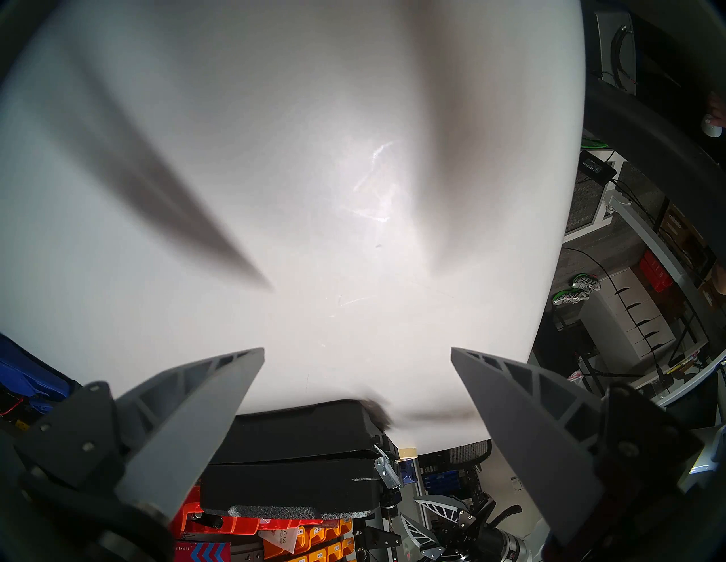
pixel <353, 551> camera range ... 74 cm
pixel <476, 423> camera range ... 58 cm
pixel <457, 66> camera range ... 7 cm
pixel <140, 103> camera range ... 7 cm
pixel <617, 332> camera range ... 185 cm
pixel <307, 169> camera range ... 10 cm
